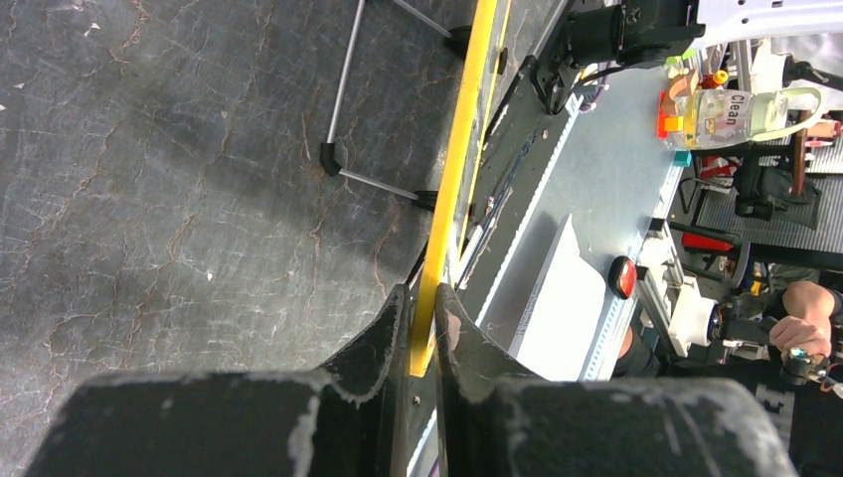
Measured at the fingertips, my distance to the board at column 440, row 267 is 0.017 meters.
